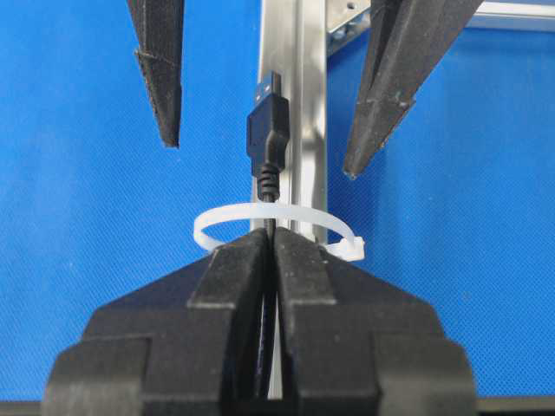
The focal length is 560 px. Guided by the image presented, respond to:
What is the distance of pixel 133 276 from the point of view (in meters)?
0.23

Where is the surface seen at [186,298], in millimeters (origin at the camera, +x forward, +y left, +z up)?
(97, 15, -14)

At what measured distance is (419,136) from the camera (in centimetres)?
25.8

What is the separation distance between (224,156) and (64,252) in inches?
3.11

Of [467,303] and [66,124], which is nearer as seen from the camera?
[467,303]

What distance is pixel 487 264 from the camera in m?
0.23

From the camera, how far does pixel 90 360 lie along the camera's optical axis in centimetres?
7.8

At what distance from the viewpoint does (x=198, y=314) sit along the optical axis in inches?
3.57

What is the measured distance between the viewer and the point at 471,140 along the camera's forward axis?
0.26 meters

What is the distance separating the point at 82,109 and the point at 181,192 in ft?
0.21

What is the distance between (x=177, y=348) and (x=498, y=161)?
212 mm

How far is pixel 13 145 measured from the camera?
0.829ft

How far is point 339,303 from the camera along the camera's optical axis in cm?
9.5

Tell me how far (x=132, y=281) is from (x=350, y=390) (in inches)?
6.45

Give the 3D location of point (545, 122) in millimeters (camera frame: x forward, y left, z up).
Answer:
(263, -127, 44)

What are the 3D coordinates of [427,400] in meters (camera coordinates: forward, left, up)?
(0.076, -0.021, -0.025)

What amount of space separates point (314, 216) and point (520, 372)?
0.12 metres

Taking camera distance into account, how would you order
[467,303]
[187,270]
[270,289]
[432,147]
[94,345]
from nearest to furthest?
[94,345] < [187,270] < [270,289] < [467,303] < [432,147]

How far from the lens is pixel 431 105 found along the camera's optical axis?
0.873ft

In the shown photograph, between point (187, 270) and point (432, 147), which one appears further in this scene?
point (432, 147)

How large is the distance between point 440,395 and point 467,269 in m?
0.17

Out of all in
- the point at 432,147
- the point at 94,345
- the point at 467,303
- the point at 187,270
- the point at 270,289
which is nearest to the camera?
the point at 94,345

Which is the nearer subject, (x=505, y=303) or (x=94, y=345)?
(x=94, y=345)
